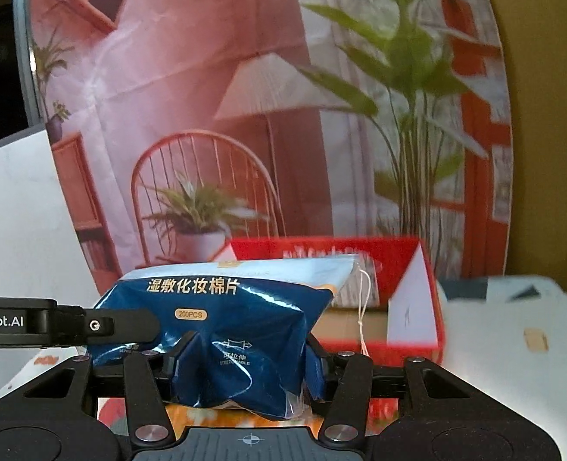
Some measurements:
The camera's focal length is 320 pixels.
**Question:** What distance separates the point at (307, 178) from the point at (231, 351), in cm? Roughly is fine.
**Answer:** About 58 cm

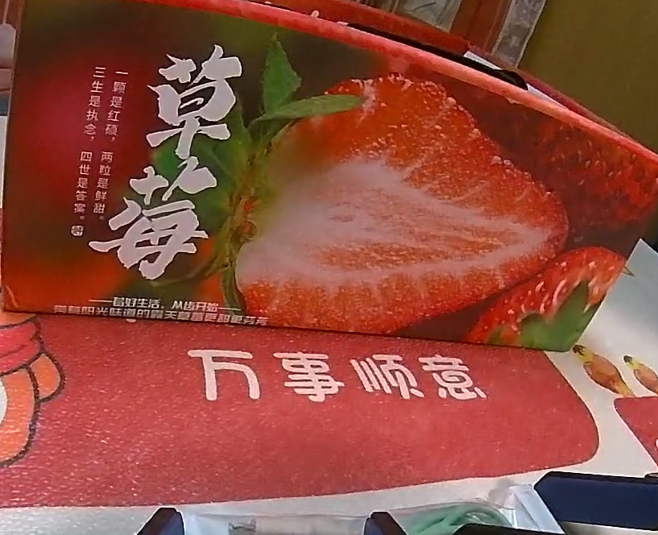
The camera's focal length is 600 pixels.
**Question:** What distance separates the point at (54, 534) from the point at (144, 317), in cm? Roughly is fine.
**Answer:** About 10 cm

